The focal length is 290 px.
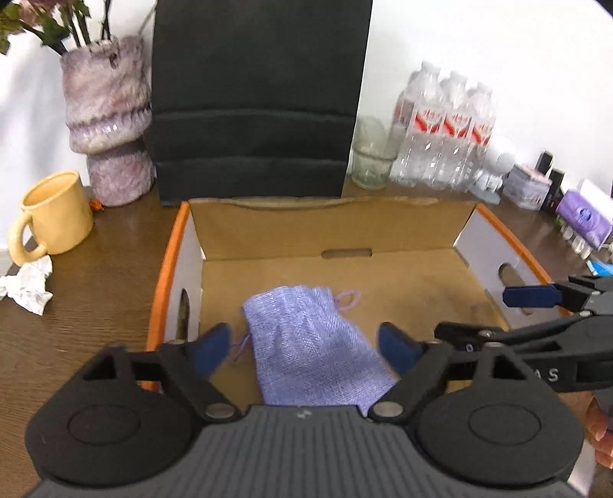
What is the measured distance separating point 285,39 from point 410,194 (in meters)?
0.32

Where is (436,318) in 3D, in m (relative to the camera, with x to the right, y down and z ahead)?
(0.130, 0.061, 0.258)

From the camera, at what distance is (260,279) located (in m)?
0.28

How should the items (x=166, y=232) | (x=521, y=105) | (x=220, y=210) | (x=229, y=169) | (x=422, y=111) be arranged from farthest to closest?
(x=521, y=105) → (x=422, y=111) → (x=229, y=169) → (x=166, y=232) → (x=220, y=210)

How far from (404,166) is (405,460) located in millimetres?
490

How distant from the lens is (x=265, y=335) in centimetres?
20.6

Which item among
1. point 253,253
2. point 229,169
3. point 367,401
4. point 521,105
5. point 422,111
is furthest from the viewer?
point 521,105

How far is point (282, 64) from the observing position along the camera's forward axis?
0.902 ft

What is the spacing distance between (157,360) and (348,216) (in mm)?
234

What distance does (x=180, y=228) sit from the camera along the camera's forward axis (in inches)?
8.17

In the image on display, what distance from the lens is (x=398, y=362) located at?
11.9 cm

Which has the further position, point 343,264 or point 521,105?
point 521,105

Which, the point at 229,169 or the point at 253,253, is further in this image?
the point at 229,169

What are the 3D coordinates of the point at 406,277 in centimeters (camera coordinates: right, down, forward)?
(11.1, 2.2, 29.7)

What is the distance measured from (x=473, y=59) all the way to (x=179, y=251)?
0.57 m

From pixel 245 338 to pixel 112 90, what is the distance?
12.89 inches

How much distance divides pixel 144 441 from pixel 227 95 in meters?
0.34

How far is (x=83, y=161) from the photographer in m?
0.39

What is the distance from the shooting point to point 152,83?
0.842 feet

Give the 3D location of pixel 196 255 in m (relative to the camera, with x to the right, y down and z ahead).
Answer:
(-0.100, -0.001, 0.252)

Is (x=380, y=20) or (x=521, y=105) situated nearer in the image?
(x=380, y=20)

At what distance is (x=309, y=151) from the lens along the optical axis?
0.35 meters

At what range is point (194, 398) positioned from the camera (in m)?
0.06
